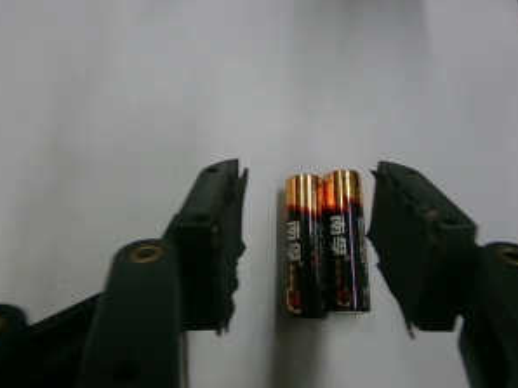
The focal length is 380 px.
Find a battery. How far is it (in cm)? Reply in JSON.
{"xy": [348, 280], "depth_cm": 12.6}
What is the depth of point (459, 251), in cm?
7.3
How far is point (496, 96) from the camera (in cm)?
17.4
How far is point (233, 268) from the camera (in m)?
0.090
